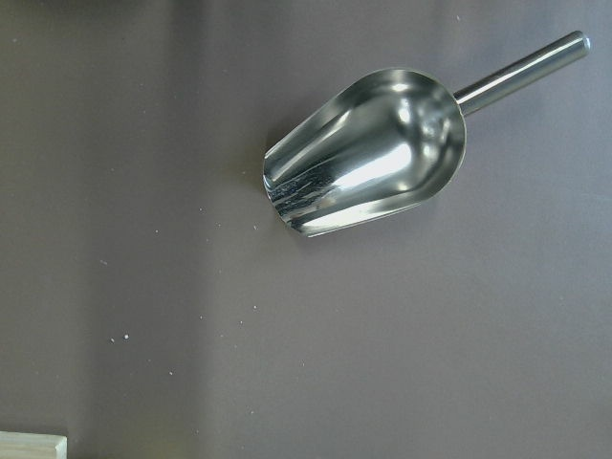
Estimate the distance from the camera to the metal scoop located at (368, 153). (in cm) Answer in JSON. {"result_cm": 31.9}
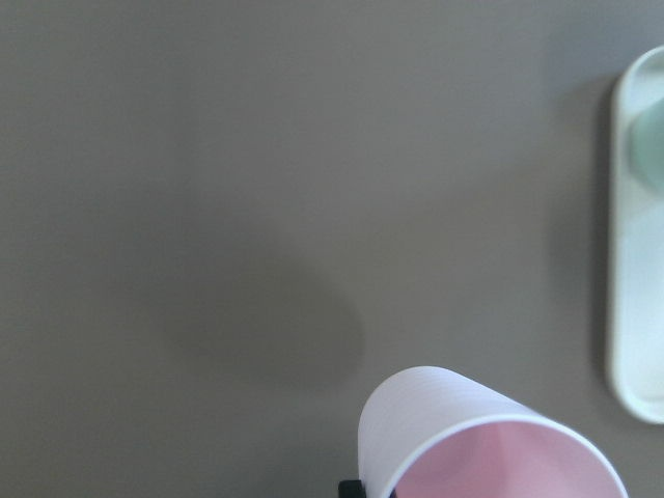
Estimate the distance from the camera to the surface at (351, 132). (in cm) Answer in JSON. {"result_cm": 28.6}
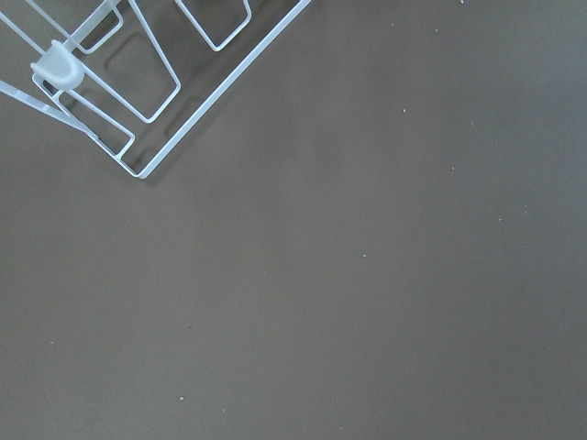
Estimate the distance from the camera to the surface at (519, 200). (in cm) Answer in JSON. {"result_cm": 37.0}
